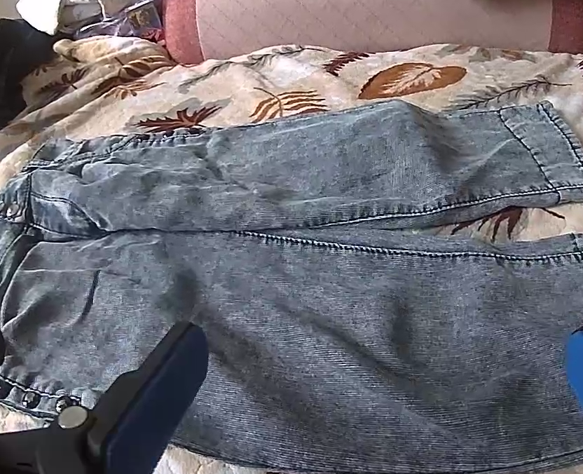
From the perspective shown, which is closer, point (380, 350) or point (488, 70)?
point (380, 350)

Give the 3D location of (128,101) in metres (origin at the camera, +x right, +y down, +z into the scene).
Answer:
(-0.265, -0.203, 0.626)

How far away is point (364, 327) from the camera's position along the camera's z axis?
0.879 feet

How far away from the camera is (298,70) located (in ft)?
1.96

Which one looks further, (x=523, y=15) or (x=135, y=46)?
(x=135, y=46)

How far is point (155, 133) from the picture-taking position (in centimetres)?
49.6

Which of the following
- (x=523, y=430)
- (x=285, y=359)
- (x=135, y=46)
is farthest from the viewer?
(x=135, y=46)

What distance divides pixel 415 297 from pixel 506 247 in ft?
0.27

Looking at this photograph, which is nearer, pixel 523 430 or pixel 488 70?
pixel 523 430

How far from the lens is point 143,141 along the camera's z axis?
0.48 meters

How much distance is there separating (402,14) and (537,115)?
334mm

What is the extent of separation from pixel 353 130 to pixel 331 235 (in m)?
0.12

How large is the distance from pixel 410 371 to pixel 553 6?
2.194 ft

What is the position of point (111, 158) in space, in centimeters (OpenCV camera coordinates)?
(-20.6, -8.1, 45.0)

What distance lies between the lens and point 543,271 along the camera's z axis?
0.27 meters

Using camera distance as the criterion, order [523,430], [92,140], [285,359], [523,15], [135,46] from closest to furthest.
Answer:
[523,430] < [285,359] < [92,140] < [523,15] < [135,46]

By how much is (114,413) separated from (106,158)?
429mm

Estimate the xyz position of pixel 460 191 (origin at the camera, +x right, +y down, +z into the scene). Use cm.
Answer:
(13.6, -3.7, 33.1)

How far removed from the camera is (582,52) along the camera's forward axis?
1.929ft

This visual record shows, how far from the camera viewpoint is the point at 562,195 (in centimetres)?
32.0

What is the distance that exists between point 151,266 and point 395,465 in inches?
8.96

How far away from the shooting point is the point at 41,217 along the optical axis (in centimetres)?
38.8

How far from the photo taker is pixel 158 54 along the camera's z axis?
75.2 cm
